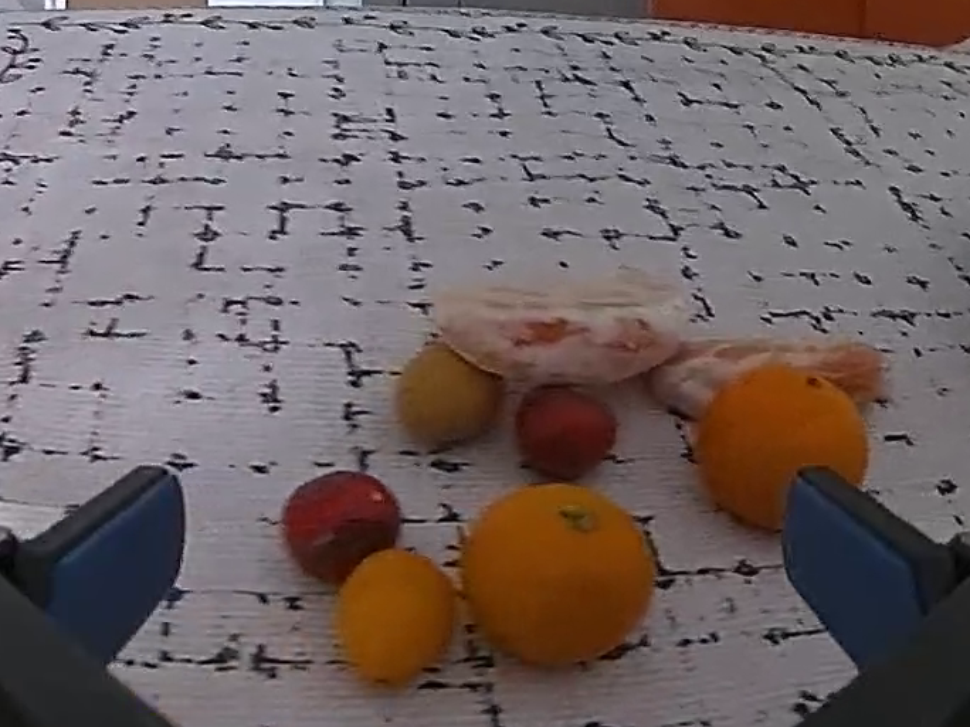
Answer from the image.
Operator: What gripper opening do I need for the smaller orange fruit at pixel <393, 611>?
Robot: Close to 2.2 centimeters.
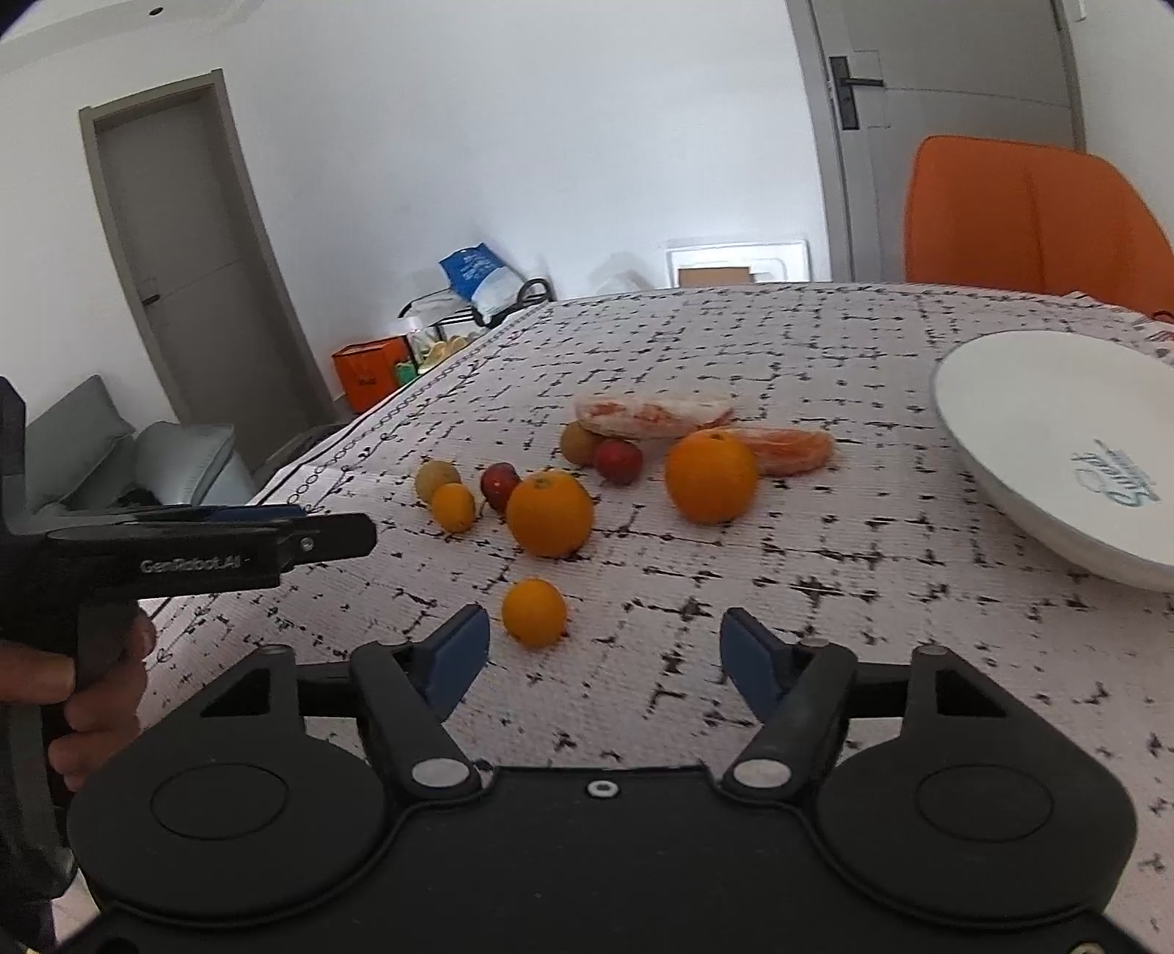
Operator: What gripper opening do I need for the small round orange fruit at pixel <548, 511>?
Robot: Close to 3.3 centimeters.
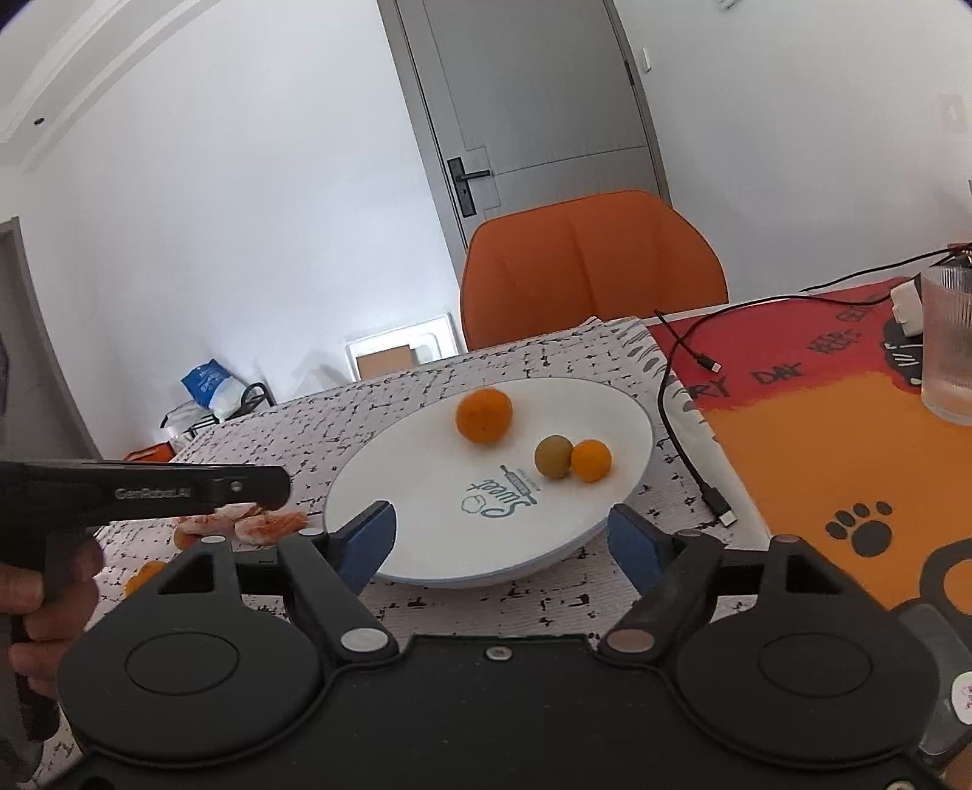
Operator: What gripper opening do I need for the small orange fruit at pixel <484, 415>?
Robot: Close to 3.9 centimeters.
